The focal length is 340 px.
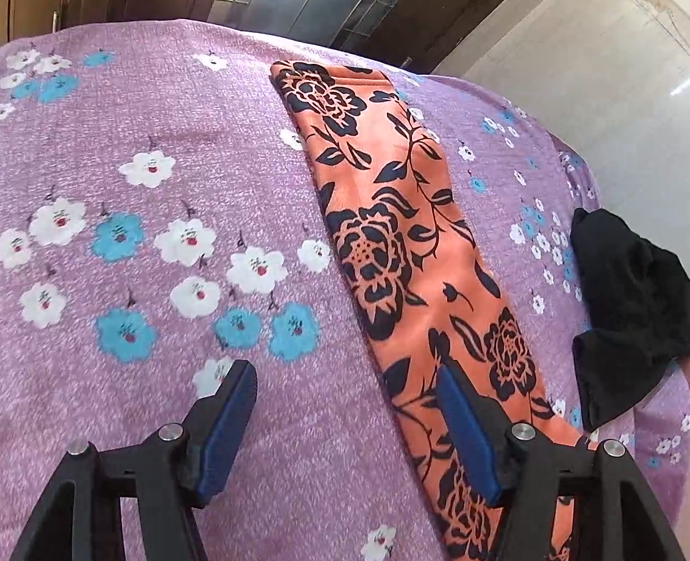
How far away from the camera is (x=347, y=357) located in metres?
0.120

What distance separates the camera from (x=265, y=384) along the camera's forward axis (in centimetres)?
9.8

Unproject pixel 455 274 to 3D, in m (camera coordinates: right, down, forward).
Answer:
(0.057, -0.003, 0.168)

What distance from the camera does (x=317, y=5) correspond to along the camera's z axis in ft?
1.634

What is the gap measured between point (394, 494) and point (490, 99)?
1.731ft

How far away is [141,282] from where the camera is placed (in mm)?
85

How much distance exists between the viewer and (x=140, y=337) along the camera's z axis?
7.9 centimetres

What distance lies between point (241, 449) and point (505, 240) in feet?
0.812

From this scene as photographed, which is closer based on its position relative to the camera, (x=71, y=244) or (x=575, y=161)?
(x=71, y=244)

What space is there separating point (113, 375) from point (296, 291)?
6.8 centimetres

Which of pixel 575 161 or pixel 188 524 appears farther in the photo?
pixel 575 161

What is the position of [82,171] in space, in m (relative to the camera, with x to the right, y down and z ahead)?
(-0.087, -0.036, 0.082)

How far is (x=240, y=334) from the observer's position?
0.099 meters

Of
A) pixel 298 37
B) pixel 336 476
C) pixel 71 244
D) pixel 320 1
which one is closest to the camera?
pixel 71 244

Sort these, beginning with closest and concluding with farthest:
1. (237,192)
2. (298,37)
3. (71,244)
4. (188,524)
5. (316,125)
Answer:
(188,524)
(71,244)
(237,192)
(316,125)
(298,37)

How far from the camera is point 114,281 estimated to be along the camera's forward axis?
0.080 meters

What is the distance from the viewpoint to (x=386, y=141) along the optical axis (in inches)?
7.12

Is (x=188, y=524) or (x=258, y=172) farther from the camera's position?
(x=258, y=172)

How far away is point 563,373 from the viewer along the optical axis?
23.9cm

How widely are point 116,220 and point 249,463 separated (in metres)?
0.084

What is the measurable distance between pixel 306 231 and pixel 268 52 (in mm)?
130

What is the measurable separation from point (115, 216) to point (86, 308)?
3.1 centimetres

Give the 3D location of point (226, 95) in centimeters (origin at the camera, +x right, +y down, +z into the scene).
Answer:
(-5.6, -8.7, 13.4)
